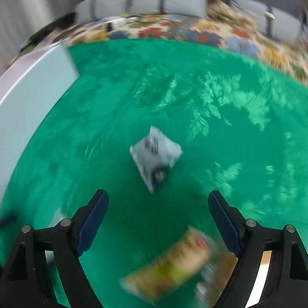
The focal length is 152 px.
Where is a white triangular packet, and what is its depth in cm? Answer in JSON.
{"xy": [154, 155], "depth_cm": 16.1}
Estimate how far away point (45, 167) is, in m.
0.176
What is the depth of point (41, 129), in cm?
21.3
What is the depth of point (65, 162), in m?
0.177
